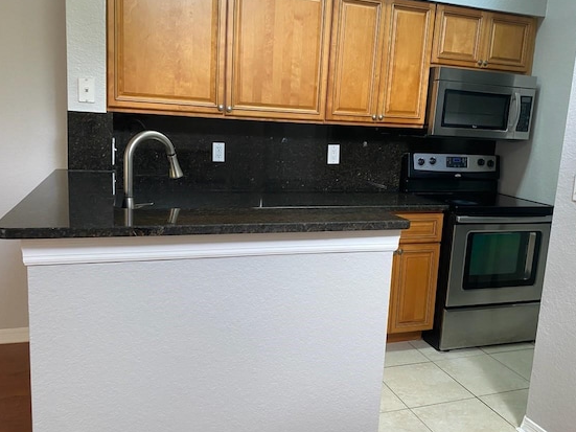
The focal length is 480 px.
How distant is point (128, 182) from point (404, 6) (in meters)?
2.03

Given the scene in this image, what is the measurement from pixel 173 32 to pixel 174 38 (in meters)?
0.03

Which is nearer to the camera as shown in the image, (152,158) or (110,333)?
(110,333)

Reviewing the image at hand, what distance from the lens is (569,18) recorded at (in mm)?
2863

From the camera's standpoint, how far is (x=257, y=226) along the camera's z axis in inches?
52.0

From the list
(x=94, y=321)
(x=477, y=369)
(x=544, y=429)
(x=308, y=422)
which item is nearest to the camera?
(x=94, y=321)

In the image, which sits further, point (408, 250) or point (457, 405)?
point (408, 250)

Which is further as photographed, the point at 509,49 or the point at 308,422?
the point at 509,49

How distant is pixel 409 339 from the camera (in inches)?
120

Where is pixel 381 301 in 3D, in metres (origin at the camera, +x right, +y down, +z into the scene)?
(0.30, 0.27, 1.53)

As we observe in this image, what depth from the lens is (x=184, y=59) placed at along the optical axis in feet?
8.17

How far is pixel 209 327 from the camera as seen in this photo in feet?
4.54

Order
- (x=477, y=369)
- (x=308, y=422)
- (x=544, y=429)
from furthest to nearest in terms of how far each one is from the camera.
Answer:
(x=477, y=369) → (x=544, y=429) → (x=308, y=422)

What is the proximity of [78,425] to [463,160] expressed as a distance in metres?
2.85

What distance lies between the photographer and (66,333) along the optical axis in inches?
50.0

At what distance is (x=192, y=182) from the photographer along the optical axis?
290 cm

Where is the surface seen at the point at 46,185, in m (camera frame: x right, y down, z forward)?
(-0.92, -0.12, 1.85)

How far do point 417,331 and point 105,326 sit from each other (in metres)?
2.20

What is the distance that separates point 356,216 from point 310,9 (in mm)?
1613

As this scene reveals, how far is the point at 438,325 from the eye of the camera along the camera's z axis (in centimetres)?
290

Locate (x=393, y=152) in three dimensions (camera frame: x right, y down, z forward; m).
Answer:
(0.72, -0.44, 3.25)

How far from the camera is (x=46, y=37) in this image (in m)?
2.57

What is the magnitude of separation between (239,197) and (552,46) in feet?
7.22
